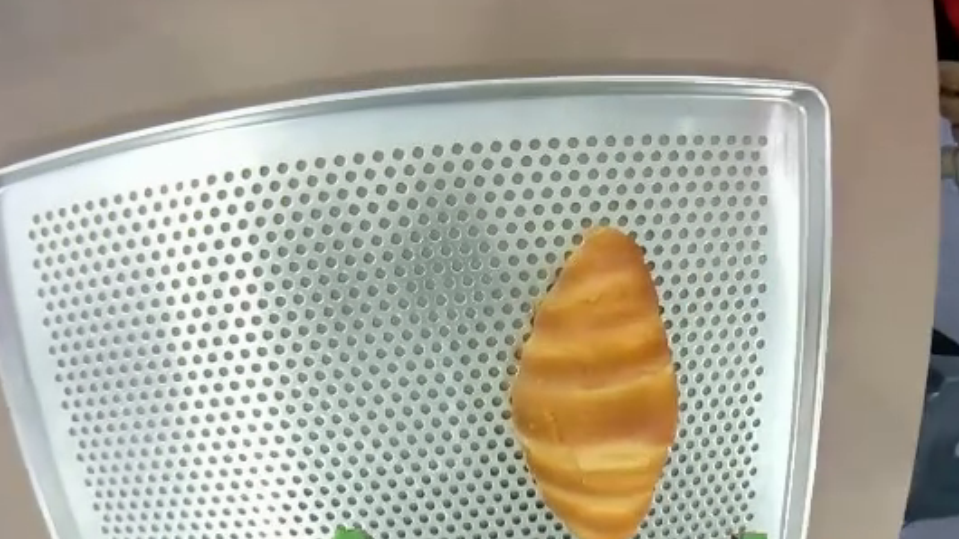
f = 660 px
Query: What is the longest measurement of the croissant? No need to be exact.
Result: approx. 5 inches
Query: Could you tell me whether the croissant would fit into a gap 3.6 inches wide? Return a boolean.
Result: true
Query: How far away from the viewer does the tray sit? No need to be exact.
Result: approx. 11 inches
